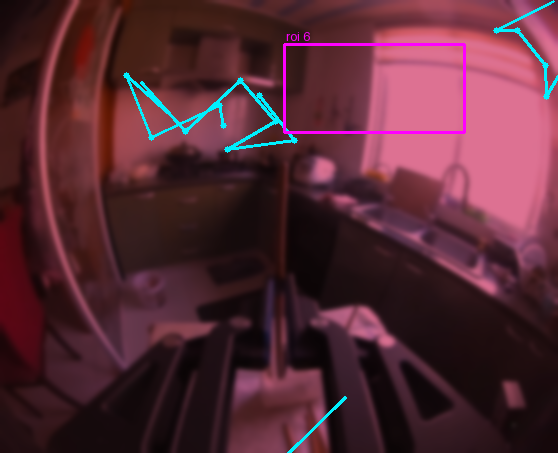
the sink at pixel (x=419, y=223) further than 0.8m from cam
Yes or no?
Yes.

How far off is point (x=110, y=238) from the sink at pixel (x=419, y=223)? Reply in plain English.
The segment joining the sink at pixel (x=419, y=223) and point (x=110, y=238) has a length of 2.13m.

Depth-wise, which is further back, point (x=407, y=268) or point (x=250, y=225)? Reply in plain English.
Seen from the camera, of point (x=407, y=268) and point (x=250, y=225) the further one is point (x=250, y=225).

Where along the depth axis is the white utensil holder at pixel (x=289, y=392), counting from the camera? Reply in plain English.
As far as I can tell, the white utensil holder at pixel (x=289, y=392) is 0.26m from the camera.

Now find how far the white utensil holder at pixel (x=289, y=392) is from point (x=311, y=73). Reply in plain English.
The estimated distance from the white utensil holder at pixel (x=289, y=392) to point (x=311, y=73) is 2.31m.

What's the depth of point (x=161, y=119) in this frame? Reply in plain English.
Point (x=161, y=119) lies at roughly 1.58m from the camera.

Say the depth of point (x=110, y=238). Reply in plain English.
The camera is separated from point (x=110, y=238) by 1.26m.

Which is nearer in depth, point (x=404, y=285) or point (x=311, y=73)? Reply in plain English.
Out of point (x=404, y=285) and point (x=311, y=73), closest to the camera is point (x=404, y=285).

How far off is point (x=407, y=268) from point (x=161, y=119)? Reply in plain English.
Point (x=161, y=119) and point (x=407, y=268) sit about 2.15m from each other.

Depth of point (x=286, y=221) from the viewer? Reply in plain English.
From where the picture was taken, point (x=286, y=221) is about 1.57m away.

